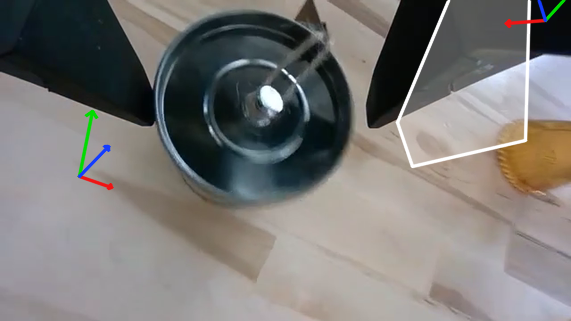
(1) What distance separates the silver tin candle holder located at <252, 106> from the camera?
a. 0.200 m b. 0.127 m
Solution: b.
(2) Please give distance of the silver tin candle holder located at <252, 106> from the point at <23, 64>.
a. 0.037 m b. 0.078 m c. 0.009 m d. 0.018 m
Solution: b.
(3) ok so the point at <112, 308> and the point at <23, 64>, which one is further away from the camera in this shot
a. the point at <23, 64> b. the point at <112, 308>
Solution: b.
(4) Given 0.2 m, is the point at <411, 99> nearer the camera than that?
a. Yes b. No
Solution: a.
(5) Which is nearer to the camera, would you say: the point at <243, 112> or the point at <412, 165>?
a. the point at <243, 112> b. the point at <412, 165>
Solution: a.
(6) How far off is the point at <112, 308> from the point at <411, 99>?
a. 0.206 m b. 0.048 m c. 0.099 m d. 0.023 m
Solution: a.
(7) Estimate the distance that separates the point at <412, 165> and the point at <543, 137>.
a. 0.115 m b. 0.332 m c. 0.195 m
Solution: a.
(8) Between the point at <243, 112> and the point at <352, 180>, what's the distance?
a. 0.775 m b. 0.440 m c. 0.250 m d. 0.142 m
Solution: d.
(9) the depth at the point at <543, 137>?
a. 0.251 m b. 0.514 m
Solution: a.
